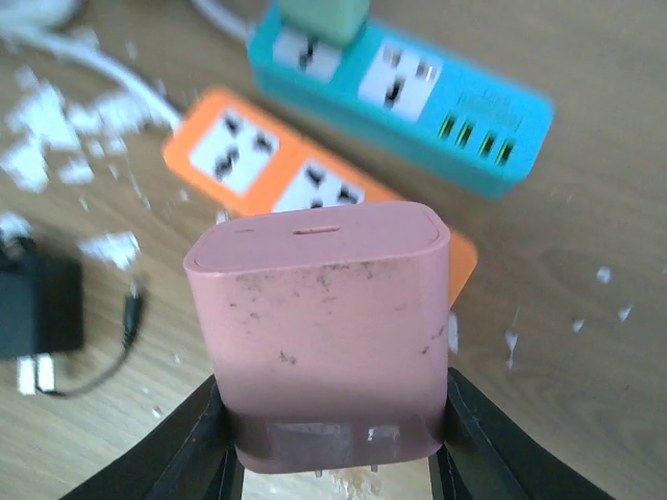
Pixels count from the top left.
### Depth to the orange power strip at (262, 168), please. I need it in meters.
Roughly 0.198 meters.

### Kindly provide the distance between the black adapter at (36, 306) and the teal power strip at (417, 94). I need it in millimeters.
That's roughly 209 millimeters.

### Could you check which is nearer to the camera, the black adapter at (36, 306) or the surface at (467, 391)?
The closer one is the surface at (467, 391).

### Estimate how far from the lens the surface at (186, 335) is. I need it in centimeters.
Depth: 21.5 centimeters.

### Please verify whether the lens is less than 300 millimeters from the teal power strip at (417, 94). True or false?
true

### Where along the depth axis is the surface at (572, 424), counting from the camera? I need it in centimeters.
Roughly 20.8 centimeters from the viewpoint.

